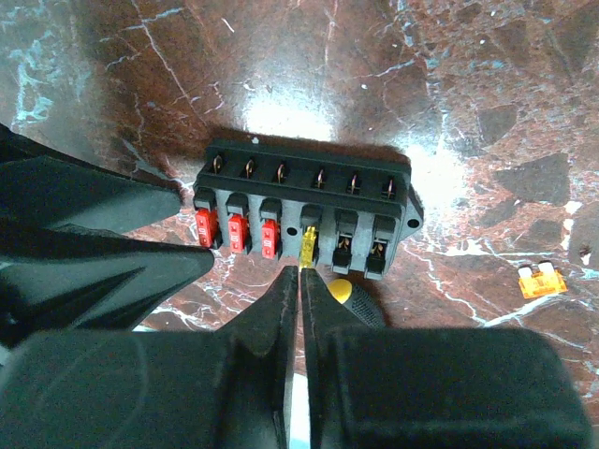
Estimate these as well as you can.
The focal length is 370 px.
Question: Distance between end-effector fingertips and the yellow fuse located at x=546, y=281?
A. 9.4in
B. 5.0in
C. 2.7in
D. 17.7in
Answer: B

